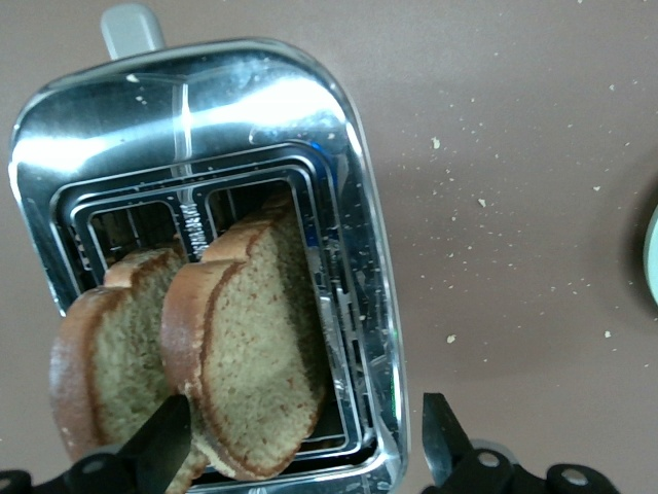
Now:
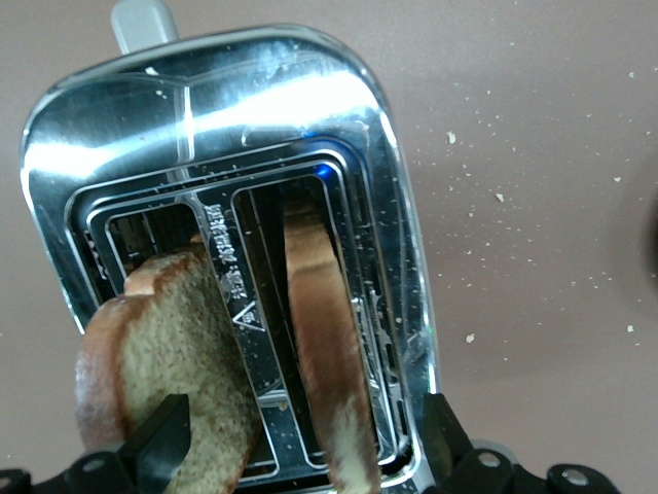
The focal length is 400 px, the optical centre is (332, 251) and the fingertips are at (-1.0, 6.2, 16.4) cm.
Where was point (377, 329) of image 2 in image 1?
[344, 326]
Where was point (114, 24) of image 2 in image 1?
[104, 29]
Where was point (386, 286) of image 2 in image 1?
[351, 285]
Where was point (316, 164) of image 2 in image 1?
[285, 168]
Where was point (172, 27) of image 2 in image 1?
[158, 34]
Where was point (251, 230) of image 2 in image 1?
[226, 228]
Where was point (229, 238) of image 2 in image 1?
[204, 235]
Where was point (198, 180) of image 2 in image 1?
[176, 180]
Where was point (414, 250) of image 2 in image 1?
[378, 252]
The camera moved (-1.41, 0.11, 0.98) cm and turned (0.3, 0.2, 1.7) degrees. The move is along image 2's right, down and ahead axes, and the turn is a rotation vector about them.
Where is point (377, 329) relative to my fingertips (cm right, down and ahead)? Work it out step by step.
Same point in image 1: (344, 326)
Lens distortion: small
With the camera's turn undone = (344, 326) rotated by (-0.3, -0.2, -1.7) degrees = (345, 328)
Disparity in x = 345 − 377 = -32 px
Pixels from centre = 345 − 332 = 13 px
Depth = (focal length × move right − pixels from centre × move ahead) ÷ disparity = (400 × (-1.41) − 13 × 0.98) ÷ (-32) = (-564 − 12.74) ÷ (-32) = -576.74 ÷ (-32) = 18.0 cm
Right of the camera = (x − centre x) × depth ÷ focal length = (377 − 332) × 18.0 ÷ 400 = 2.0 cm
Down from the camera = (y − centre y) × depth ÷ focal length = (329 − 251) × 18.0 ÷ 400 = 3.5 cm
From the fingertips = (right, down, depth) − fingertips = (2.0, 3.5, 18.0) − (-1.0, 6.2, 16.4) = (3.0, -2.7, 1.6) cm
Between the fingers? no
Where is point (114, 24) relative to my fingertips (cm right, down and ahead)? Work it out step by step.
Same point in image 1: (104, 29)
Lens distortion: small
With the camera's turn undone = (104, 29) rotated by (-0.3, -0.2, -1.7) degrees = (96, 38)
Disparity in x = 96 − 114 = -18 px
Pixels from centre = 96 − 332 = -236 px
Depth = (focal length × move right − pixels from centre × move ahead) ÷ disparity = (400 × (-1.41) − (-236) × 0.98) ÷ (-18) = (-564 − (-231.28)) ÷ (-18) = -332.72 ÷ (-18) = 18.5 cm
Right of the camera ≈ -10.2 cm
Down from the camera ≈ -10.6 cm
From the fingertips = (right, down, depth) − fingertips = (-10.2, -10.6, 18.5) − (-1.0, 6.2, 16.4) = (-9.2, -16.8, 2.1) cm
Between the fingers? no
